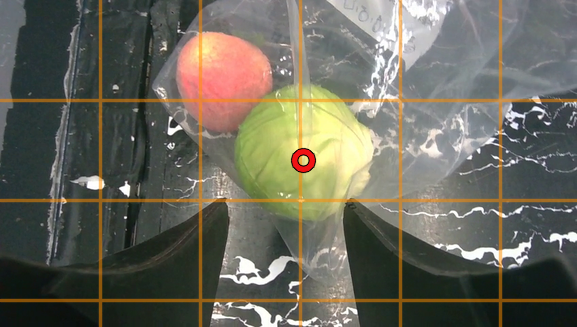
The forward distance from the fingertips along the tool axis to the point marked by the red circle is 3.5 centimetres.
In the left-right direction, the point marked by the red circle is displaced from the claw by 1.1 centimetres right.
